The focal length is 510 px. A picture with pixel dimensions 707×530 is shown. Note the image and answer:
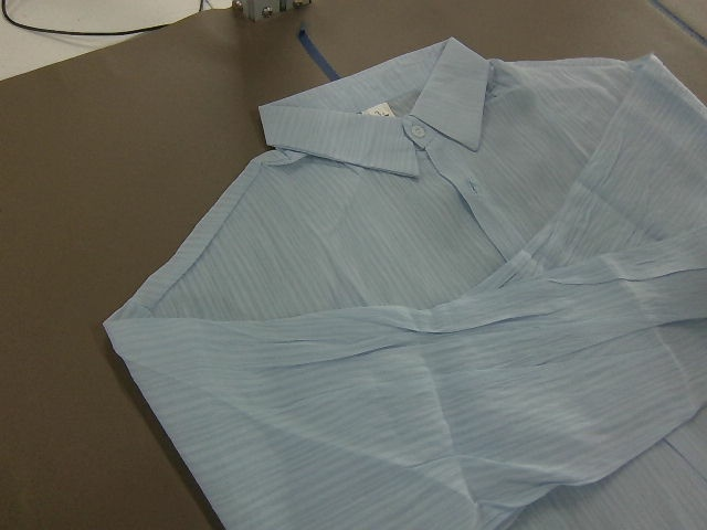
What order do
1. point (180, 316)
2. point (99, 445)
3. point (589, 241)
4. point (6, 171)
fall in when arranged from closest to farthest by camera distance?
point (99, 445), point (180, 316), point (6, 171), point (589, 241)

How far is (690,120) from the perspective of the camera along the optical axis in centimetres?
47.3

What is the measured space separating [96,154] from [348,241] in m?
0.196

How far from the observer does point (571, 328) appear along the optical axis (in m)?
0.360

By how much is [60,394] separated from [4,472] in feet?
0.151

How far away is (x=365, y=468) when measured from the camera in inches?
11.75

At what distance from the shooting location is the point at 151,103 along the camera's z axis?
15.99 inches

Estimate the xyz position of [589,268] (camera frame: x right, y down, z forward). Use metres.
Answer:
(0.178, 0.001, 0.389)

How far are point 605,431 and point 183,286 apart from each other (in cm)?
28.8

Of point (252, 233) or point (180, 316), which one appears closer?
point (180, 316)

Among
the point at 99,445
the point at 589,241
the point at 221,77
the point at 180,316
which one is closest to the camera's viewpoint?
the point at 99,445

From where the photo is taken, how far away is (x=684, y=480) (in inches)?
12.64

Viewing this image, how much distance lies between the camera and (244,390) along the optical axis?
0.312 m

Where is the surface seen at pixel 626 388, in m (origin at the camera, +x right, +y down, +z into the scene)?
(0.183, 0.081, 0.344)

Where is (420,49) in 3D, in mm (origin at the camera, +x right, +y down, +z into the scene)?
(62, -205, 481)

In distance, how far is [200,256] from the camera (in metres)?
0.349

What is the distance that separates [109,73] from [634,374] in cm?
45.6

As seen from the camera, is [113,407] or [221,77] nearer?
[113,407]

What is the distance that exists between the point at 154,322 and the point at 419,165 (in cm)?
23.3

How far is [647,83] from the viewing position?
49.2cm

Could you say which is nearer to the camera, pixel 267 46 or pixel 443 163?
pixel 443 163

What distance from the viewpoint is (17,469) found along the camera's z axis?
10.82 inches

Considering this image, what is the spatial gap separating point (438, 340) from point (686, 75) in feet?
1.358
